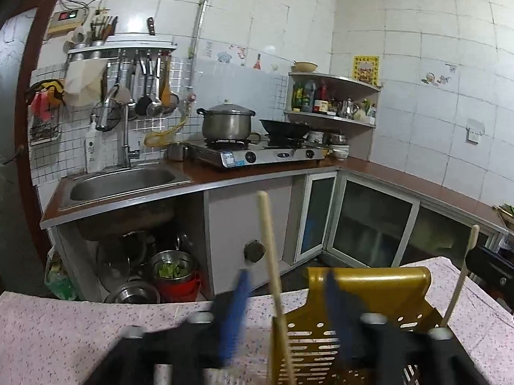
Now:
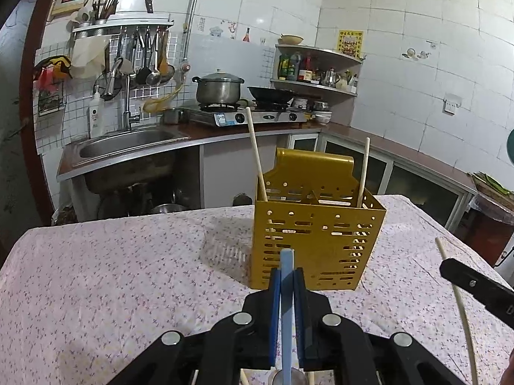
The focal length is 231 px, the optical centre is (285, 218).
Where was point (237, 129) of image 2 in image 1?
[247, 171]
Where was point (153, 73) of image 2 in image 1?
[154, 103]
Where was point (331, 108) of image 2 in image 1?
[348, 142]
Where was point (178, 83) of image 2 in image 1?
[183, 114]
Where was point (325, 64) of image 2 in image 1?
[342, 93]
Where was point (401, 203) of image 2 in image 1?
[446, 272]
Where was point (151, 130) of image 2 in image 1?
[152, 168]
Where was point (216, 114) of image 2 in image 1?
[223, 153]
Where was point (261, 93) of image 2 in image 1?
[274, 127]
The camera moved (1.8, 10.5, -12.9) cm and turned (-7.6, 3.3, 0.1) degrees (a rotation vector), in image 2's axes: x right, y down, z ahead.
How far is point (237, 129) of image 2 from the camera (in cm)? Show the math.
Match in image 1: (247, 171)
Lens distortion: too large to triangulate
Depth by eye ≈ 105.3 cm
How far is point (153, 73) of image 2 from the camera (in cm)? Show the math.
Match in image 1: (154, 103)
Lens distortion: too large to triangulate
Depth by eye ≈ 87.7 cm
